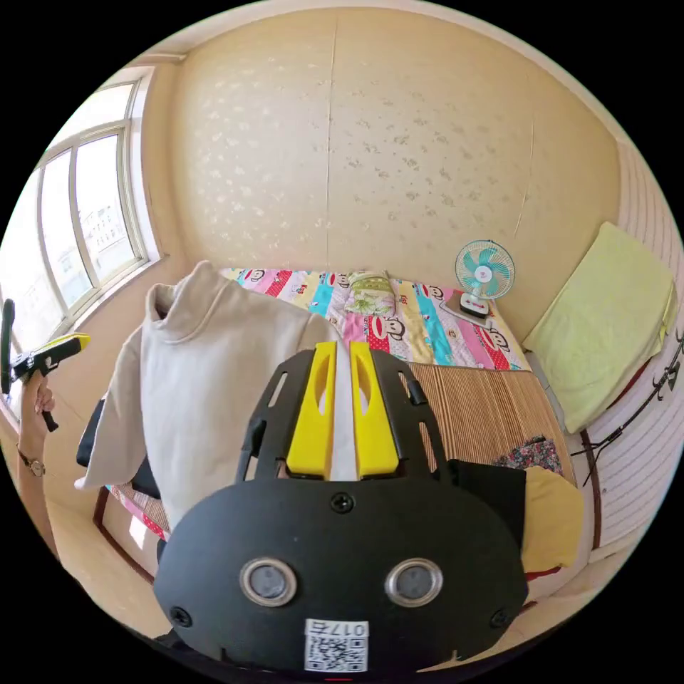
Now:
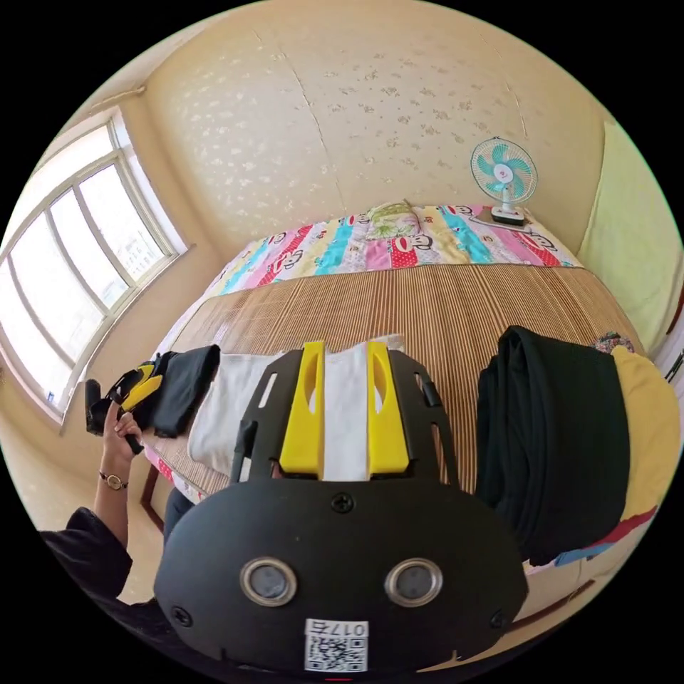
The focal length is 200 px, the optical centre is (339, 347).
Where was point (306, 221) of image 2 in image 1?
[286, 265]
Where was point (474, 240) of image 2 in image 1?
[440, 334]
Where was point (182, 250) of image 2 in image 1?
[154, 258]
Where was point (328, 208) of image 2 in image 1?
[312, 260]
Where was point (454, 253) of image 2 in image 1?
[421, 348]
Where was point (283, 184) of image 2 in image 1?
[274, 223]
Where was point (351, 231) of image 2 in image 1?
[331, 294]
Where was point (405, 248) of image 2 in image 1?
[380, 334]
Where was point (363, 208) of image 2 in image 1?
[345, 268]
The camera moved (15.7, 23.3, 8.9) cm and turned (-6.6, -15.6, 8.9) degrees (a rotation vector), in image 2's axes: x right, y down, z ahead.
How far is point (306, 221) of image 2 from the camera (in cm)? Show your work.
In image 1: (286, 265)
Lens distortion: too large to triangulate
Estimated depth ≈ 151.2 cm
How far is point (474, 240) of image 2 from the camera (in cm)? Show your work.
In image 1: (440, 334)
Lens distortion: too large to triangulate
Estimated depth ≈ 78.6 cm
